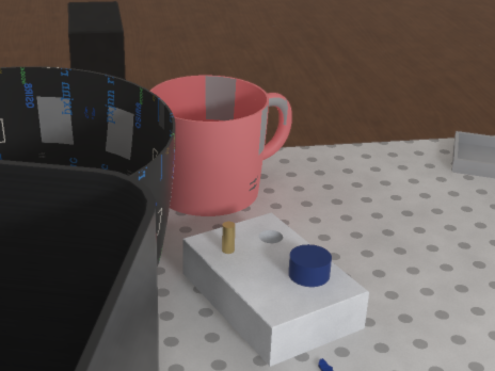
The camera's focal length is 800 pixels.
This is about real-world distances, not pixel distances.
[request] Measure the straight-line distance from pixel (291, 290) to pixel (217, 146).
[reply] around 12.9 centimeters
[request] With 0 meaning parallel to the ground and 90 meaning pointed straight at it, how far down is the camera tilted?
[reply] around 29 degrees
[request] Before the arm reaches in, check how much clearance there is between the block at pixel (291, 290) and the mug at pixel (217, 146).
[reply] around 4.6 centimeters
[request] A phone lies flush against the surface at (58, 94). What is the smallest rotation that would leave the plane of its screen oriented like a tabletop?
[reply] around 87 degrees
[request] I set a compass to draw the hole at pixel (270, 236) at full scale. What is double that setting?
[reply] around 1.5 centimeters
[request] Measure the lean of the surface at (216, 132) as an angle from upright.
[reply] around 1 degree
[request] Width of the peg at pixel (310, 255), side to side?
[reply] around 2.4 centimeters
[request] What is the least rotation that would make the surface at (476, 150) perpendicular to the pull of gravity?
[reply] around 1 degree
